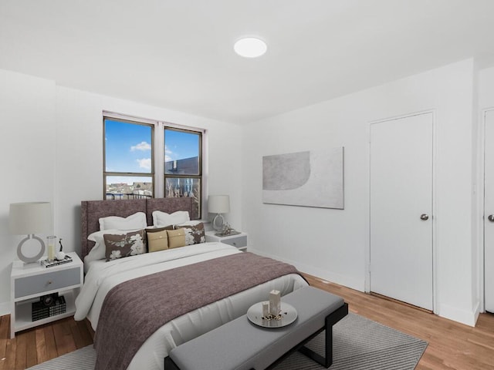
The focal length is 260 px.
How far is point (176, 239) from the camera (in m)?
3.216
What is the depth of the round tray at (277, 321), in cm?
179.2
